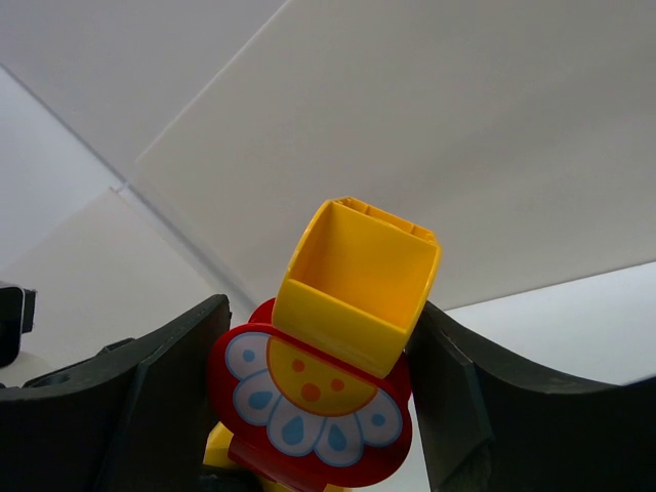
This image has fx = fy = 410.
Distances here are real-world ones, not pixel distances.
Straight-line distance, pixel [369, 125] to pixel [590, 19]?
Answer:
26.2 cm
Which one is more distant from the lens: pixel [590, 19] or pixel [369, 125]?
Answer:
pixel [369, 125]
What is the depth value of pixel [587, 158]?
Answer:
48.3 cm
What's the spatial distance between pixel [501, 250] and pixel [190, 380]?
Answer:
58.3 cm
Pixel [332, 245] and pixel [554, 204]: which is further from the camera?
Answer:
pixel [554, 204]
Let me check the distance from pixel [587, 158] to pixel [332, 245].
Answer:
49.8 cm
Relative to the camera, is pixel [501, 250] nearer than pixel [190, 380]?
Answer:
no
